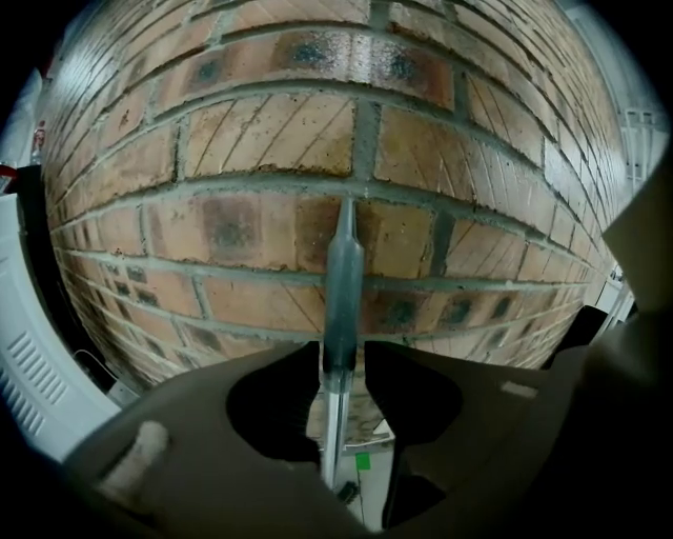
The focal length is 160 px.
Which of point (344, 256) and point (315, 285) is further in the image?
point (315, 285)

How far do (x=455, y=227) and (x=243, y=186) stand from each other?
5.70 inches

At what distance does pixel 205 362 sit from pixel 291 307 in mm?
168

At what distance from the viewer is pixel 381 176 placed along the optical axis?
0.084 m

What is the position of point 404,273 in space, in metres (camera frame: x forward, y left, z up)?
(0.110, -0.047, -0.004)

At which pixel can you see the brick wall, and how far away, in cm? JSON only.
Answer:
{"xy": [263, 137], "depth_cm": 7.2}

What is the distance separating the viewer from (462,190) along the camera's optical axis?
0.087 meters

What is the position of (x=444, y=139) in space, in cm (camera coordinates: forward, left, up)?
(7.4, -6.7, 8.2)

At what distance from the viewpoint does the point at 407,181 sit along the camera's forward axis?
8.6 cm

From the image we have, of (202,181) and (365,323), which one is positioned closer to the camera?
(202,181)

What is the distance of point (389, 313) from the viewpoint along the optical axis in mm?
124

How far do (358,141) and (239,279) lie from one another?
0.121 metres

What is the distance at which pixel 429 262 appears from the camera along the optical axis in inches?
4.25

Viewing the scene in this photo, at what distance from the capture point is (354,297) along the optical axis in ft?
0.303

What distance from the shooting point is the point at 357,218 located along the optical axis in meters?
0.094

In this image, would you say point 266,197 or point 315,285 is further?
point 315,285

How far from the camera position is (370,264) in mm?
106

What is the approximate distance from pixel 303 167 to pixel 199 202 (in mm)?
76
